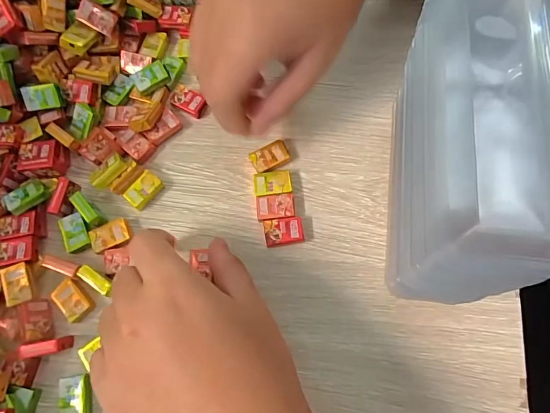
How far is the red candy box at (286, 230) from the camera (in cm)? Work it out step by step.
Opposite edges: (264, 234), (302, 228)
Physical size ≈ 2.6 cm
Apparent size = √((302 - 264)² + (234 - 228)²) = 38 px
Focal length ≈ 390 px
Depth = focal length · physical size / apparent size = 390 · 2.6 / 38 = 26.7 cm
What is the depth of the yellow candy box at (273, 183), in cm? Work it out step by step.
Opposite edges: (254, 185), (291, 180)
Physical size ≈ 2.6 cm
Apparent size = √((291 - 254)² + (185 - 180)²) = 37 px
Depth = focal length · physical size / apparent size = 390 · 2.6 / 37 = 27.4 cm
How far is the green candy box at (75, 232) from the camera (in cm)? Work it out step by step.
Opposite edges: (68, 215), (79, 251)
Physical size ≈ 2.6 cm
Apparent size = √((79 - 68)² + (251 - 215)²) = 38 px
Depth = focal length · physical size / apparent size = 390 · 2.6 / 38 = 26.7 cm
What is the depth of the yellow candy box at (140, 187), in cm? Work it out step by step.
Opposite edges: (156, 175), (130, 204)
Physical size ≈ 2.8 cm
Apparent size = √((156 - 130)² + (204 - 175)²) = 39 px
Depth = focal length · physical size / apparent size = 390 · 2.8 / 39 = 28.0 cm
